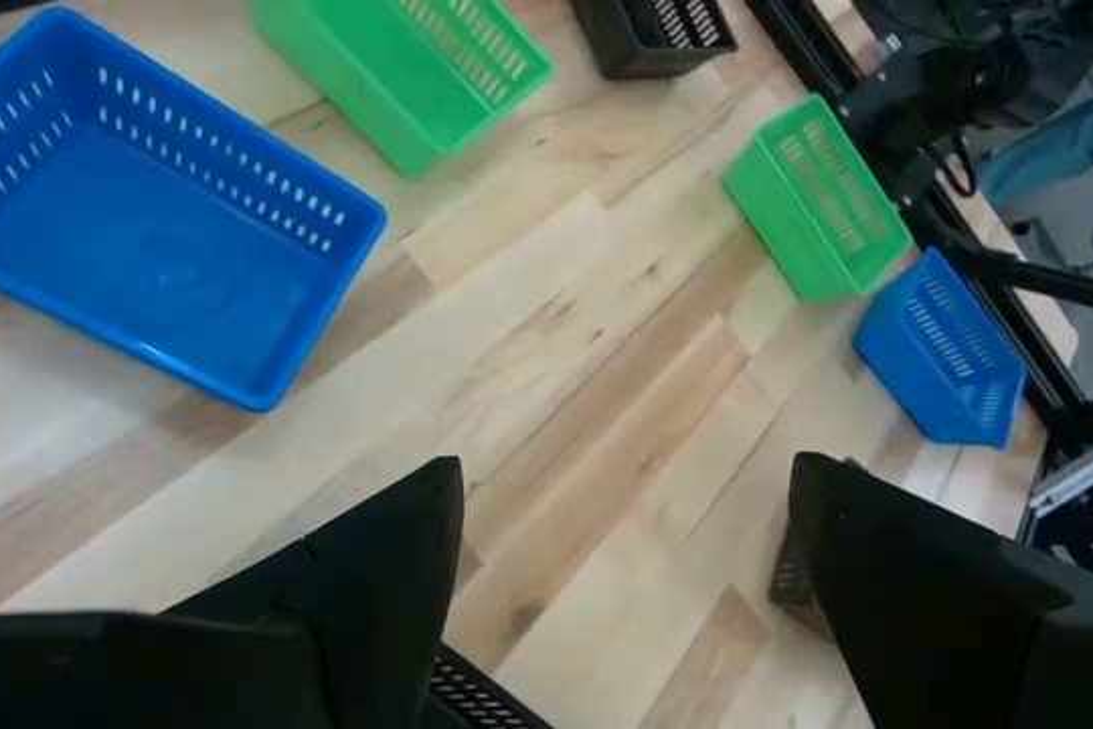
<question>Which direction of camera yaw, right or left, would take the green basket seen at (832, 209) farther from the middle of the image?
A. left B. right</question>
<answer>A</answer>
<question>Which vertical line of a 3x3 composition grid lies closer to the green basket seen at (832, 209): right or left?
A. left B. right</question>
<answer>B</answer>
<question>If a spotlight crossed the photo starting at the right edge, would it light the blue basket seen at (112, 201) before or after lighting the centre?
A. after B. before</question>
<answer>A</answer>
